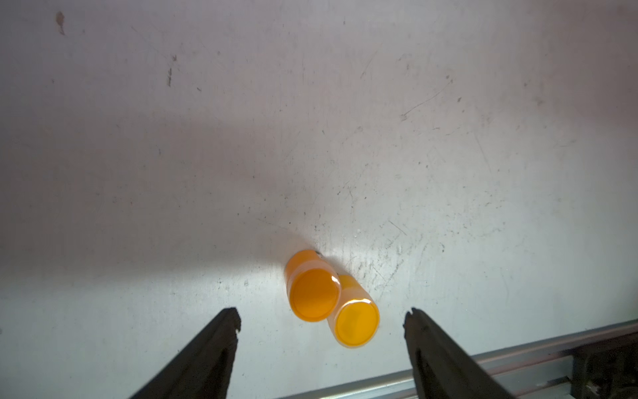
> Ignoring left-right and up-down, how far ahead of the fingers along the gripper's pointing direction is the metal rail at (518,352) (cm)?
7.1 cm.
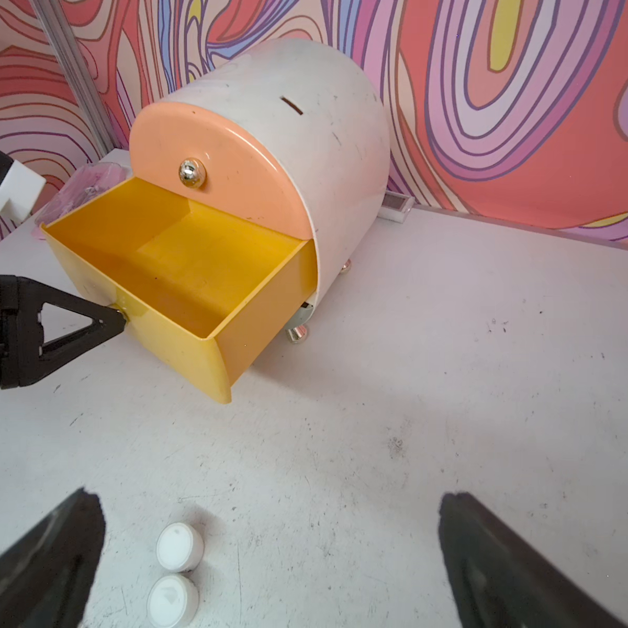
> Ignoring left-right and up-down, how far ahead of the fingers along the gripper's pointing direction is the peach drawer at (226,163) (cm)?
24.8 cm.
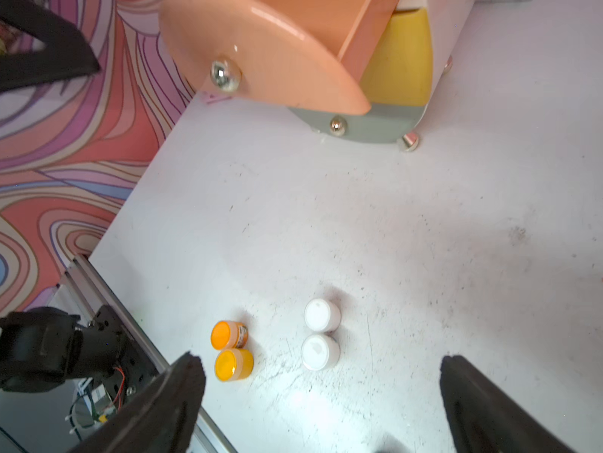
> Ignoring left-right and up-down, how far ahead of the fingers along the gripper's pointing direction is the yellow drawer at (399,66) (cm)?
19.4 cm.
